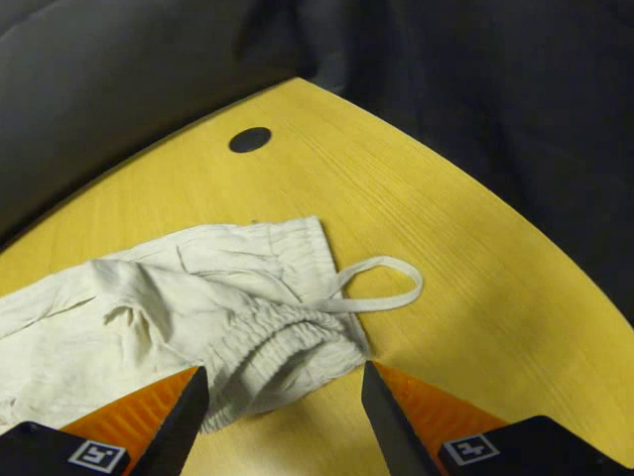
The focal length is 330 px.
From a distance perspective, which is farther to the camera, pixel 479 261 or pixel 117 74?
pixel 117 74

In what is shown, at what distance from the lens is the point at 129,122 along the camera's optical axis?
13.86 inches

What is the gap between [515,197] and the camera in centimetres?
47.5

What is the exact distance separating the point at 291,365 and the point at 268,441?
5.8cm

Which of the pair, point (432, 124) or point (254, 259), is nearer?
point (254, 259)

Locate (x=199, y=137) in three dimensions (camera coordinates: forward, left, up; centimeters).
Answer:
(38.0, 15.0, 14.9)

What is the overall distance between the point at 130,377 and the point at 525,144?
0.582 m

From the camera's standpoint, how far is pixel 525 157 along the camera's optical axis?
1.383ft

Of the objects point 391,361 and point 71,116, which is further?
point 71,116

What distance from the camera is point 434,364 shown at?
16.9 centimetres

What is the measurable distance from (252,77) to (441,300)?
1.406ft

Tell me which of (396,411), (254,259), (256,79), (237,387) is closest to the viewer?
(396,411)

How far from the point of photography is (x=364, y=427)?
153 millimetres

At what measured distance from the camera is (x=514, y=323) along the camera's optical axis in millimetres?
174

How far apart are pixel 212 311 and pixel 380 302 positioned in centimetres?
10.9

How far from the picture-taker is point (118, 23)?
0.241 metres

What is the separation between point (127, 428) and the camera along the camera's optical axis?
2.97 inches

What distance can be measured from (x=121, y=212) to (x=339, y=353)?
28.3 centimetres

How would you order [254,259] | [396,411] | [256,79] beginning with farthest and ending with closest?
[256,79]
[254,259]
[396,411]

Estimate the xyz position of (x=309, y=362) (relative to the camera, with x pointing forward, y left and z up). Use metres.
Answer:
(0.174, 0.003, -0.082)

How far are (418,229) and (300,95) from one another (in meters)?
0.301

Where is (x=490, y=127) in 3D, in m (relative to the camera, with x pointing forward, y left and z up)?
(0.442, -0.287, 0.200)

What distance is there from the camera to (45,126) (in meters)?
0.266
